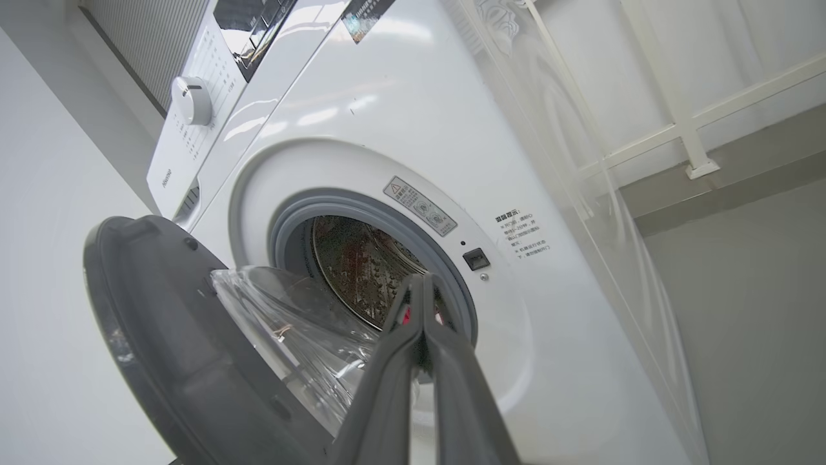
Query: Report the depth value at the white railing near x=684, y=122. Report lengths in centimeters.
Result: ~81.2 centimeters
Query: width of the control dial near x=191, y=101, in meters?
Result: ~0.046 meters
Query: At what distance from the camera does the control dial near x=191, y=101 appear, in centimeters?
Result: ~34.8 centimeters
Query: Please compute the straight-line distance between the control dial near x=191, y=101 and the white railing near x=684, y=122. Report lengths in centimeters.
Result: ~107.9 centimeters
